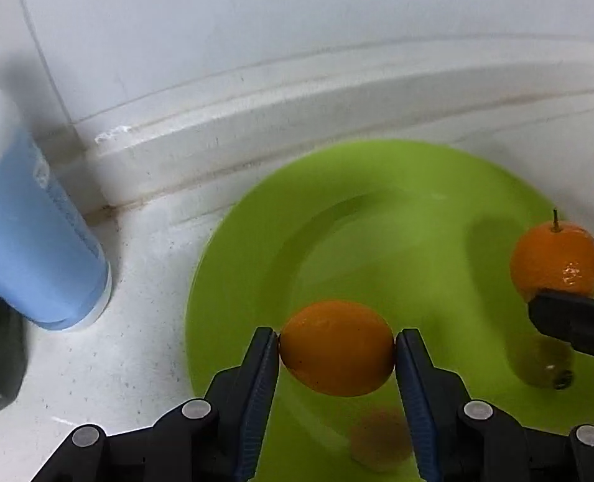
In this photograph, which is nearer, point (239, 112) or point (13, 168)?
point (13, 168)

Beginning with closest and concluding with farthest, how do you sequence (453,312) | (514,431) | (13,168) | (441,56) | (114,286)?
(514,431) → (13,168) → (453,312) → (114,286) → (441,56)

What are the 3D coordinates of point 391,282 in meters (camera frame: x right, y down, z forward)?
(0.047, 0.021, 0.188)

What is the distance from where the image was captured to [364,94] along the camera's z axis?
233 mm

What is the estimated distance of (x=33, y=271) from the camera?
135 mm

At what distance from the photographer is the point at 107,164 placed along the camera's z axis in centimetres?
20.3

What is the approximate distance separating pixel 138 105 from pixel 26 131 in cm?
8.8

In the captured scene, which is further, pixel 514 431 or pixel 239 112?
pixel 239 112

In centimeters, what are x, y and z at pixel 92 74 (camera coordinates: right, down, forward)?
(-11.1, -8.7, 16.9)

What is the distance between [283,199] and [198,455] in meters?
0.153

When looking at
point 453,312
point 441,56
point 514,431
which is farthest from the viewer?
point 441,56

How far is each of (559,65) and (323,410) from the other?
35.1cm

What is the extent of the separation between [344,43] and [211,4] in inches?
3.44

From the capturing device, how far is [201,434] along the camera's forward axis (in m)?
0.071

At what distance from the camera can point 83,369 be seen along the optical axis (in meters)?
0.172

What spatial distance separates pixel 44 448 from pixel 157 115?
0.642ft

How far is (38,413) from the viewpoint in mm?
156

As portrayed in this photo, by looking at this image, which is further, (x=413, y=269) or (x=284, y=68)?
(x=284, y=68)

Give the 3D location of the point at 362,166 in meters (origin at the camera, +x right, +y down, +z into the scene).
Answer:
(0.038, -0.043, 0.218)

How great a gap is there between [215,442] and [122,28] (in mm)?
186

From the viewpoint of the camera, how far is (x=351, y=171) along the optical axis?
0.216 metres

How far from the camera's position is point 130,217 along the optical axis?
0.227 m

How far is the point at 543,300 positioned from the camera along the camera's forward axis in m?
0.118
